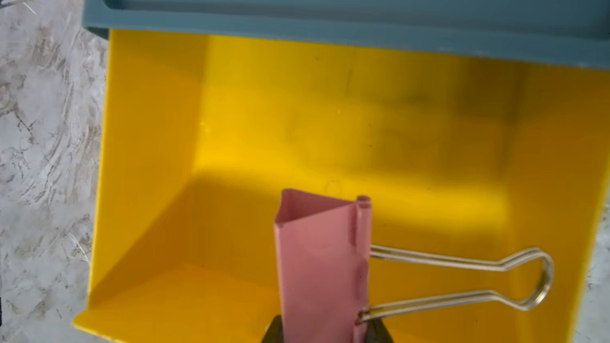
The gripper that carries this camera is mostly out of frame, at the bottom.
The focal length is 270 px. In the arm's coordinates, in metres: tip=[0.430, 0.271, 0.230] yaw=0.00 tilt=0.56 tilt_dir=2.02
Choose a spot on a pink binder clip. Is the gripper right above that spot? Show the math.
Pink binder clip: at (320, 270)
Spot straight below the gripper: (330, 329)
Offset right in the picture ≈ 0.001 m
Offset up in the picture ≈ 0.024 m
Picture right, in the arm's axes = (cos(yaw), sin(yaw)) = (cos(0.00), sin(0.00)) = (1.000, 0.000)
Picture up, in the arm's axes = (-sin(yaw), cos(yaw)) = (0.000, 1.000)
Move = offset right * picture right + offset up * picture up = 0.001 * (1.000, 0.000) + 0.024 * (0.000, 1.000) = (0.001, 0.024) m
Target = tip + move = (0.430, 0.271) + (0.001, 0.024) = (0.431, 0.295) m
Distance to move = sqrt(0.001^2 + 0.024^2) = 0.024 m
Lined up (within 0.02 m)? 0.024 >= 0.02, so no
